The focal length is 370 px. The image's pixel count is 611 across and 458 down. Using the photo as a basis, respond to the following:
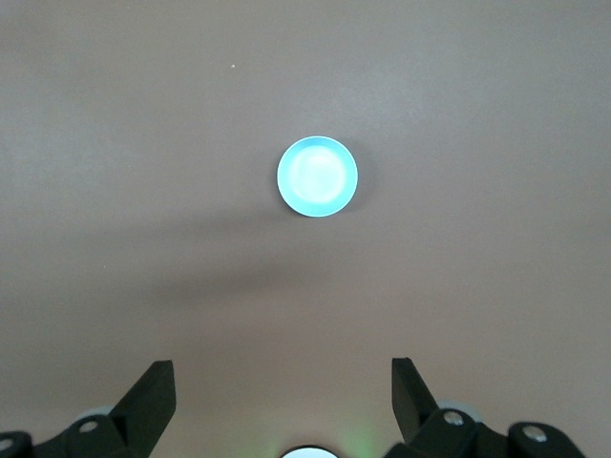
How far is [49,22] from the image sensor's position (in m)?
0.550

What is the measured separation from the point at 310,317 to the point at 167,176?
1.100 feet

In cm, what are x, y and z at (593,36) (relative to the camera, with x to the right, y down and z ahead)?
(41.7, -28.4, 53.7)

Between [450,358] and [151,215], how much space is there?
573mm

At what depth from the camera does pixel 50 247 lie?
0.625 m

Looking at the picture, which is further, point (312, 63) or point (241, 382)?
point (241, 382)

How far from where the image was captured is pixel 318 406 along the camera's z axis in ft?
2.229

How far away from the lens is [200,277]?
24.85 inches

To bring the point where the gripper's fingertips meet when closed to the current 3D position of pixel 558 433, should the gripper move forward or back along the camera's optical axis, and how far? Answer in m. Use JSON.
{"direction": "back", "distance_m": 0.070}

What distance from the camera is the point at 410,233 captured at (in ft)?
1.997

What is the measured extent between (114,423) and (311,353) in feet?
1.882

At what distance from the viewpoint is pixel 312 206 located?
1.942 ft

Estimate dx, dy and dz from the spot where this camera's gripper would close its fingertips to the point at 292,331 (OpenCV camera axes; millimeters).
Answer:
(-16, 118, 485)

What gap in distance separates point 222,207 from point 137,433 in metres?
0.505

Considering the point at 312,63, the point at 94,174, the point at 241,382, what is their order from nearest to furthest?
the point at 312,63
the point at 94,174
the point at 241,382

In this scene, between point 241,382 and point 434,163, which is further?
point 241,382

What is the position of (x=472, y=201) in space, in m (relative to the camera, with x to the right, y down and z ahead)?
(0.265, -0.046, 0.594)

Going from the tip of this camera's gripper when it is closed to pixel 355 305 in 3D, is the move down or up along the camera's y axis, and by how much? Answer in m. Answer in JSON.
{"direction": "down", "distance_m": 0.070}

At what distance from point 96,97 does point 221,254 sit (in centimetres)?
31.3

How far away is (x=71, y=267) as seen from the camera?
632 millimetres

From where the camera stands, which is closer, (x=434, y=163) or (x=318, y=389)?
(x=434, y=163)

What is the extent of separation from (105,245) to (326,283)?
38.0 centimetres

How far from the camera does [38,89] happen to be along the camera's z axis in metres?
0.570

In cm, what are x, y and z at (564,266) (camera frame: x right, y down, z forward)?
(43.0, 6.1, 61.3)

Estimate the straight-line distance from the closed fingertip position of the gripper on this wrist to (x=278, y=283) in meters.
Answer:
0.471

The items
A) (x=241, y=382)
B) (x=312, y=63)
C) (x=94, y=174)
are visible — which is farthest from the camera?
(x=241, y=382)

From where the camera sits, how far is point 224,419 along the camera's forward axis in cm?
68.8
